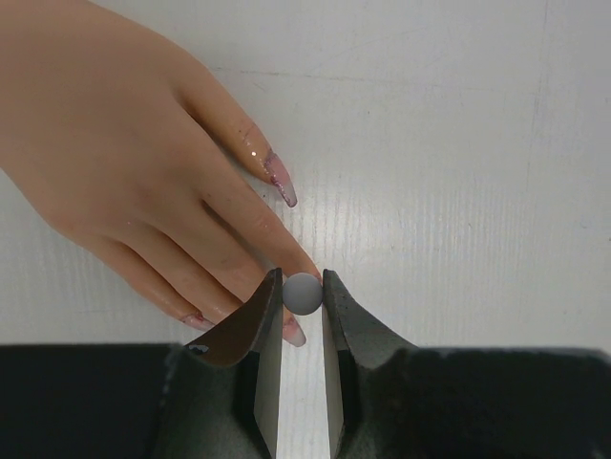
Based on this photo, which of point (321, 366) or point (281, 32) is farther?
point (321, 366)

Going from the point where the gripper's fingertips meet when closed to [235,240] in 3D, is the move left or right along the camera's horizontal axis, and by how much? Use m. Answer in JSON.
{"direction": "left", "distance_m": 0.030}

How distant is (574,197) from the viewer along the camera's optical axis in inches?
8.85

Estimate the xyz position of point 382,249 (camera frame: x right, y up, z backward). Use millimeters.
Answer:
(40, -7, -199)

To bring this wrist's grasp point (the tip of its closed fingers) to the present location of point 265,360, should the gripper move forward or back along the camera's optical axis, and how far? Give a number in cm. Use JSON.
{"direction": "back", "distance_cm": 7.3}

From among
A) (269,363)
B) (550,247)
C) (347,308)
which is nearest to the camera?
(269,363)

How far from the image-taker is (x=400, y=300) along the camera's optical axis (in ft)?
0.68

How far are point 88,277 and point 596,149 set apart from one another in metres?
0.29

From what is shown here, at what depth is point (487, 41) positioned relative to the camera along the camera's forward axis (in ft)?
0.65

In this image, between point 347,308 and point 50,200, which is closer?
point 347,308

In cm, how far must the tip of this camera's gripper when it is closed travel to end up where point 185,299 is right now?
5.7

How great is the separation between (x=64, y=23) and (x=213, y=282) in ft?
0.36

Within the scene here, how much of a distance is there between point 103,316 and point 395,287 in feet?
0.48

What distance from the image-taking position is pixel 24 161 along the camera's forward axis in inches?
5.17

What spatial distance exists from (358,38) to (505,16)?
85 mm

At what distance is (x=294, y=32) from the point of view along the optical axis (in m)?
0.17

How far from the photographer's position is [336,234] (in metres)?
0.19

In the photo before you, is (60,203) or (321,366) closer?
(60,203)

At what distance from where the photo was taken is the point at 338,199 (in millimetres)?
189

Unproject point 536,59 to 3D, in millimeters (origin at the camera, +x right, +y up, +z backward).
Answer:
(127, 97, -205)

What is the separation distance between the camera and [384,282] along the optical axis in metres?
0.20

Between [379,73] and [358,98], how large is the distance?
0.056ft

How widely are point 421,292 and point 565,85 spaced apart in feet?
0.47

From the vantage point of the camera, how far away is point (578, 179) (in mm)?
224

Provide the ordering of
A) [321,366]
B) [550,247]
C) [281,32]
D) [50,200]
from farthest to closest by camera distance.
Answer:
[550,247] > [321,366] > [281,32] > [50,200]

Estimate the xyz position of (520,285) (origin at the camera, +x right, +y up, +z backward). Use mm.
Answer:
(129, -30, -224)

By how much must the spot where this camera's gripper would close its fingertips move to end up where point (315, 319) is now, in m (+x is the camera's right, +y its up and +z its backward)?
(0.006, -0.027, -0.046)
